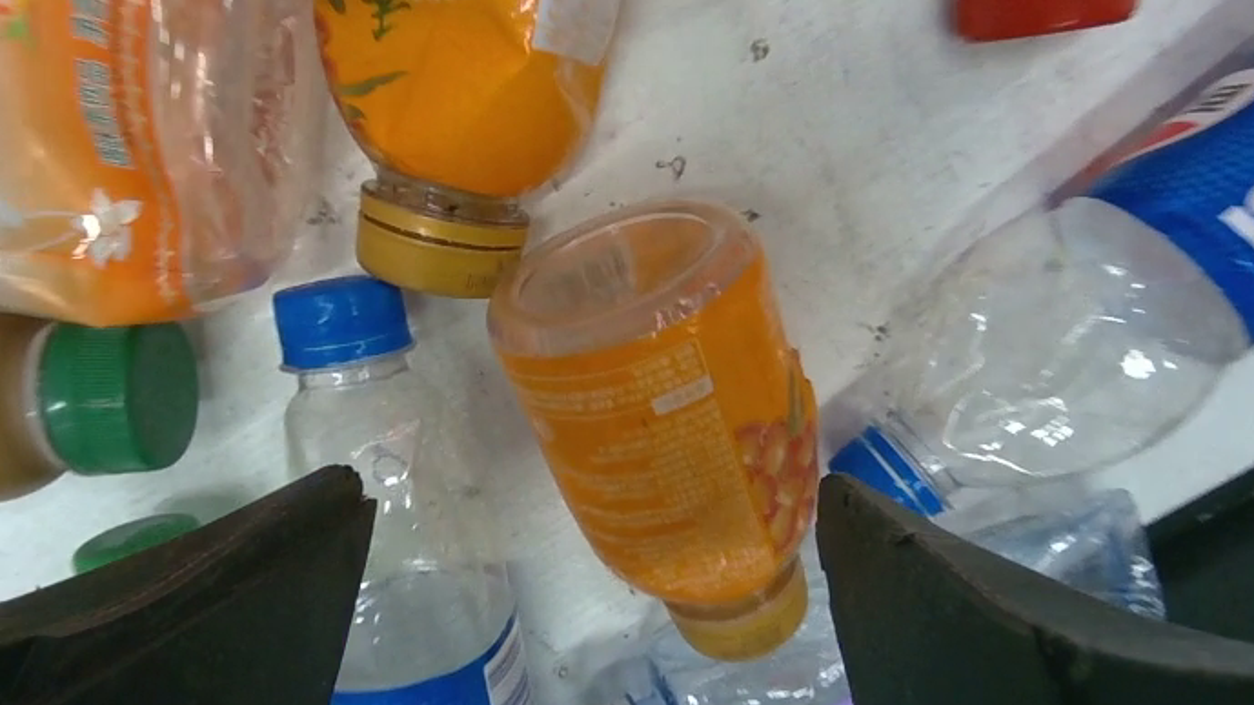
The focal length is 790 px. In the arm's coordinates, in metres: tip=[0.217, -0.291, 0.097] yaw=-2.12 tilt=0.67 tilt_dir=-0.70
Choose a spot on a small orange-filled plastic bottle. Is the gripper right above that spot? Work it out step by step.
Small orange-filled plastic bottle: at (663, 434)
Spot straight below the gripper: (581, 458)
Gap right in the picture ≈ 0.016 m
Gap up in the picture ≈ 0.006 m
Picture right, in the arm's axes = (cos(yaw), sin(yaw)) = (cos(-2.12), sin(-2.12)) = (-0.522, -0.853)
Picture up, in the arm's axes = (-sin(yaw), cos(yaw)) = (0.853, -0.522)
Move = gap right * picture right + gap up * picture up = 0.016 * (-0.522, -0.853) + 0.006 * (0.853, -0.522) = (-0.003, -0.017) m
New position = tip + move = (0.217, -0.291) + (-0.003, -0.017) = (0.214, -0.308) m
Distance to move = sqrt((-0.003)^2 + (-0.017)^2) = 0.017 m
Lined up (within 0.02 m)? 0.017 < 0.02, so yes
